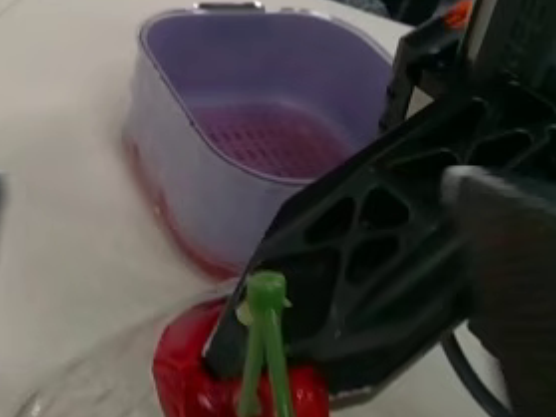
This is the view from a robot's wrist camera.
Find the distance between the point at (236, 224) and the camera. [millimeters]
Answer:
about 366mm
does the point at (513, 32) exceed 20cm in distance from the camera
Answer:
no
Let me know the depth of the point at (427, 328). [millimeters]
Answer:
about 131mm
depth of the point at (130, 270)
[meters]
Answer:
about 0.368m
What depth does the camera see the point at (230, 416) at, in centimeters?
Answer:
about 11.5cm
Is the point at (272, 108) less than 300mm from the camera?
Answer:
no
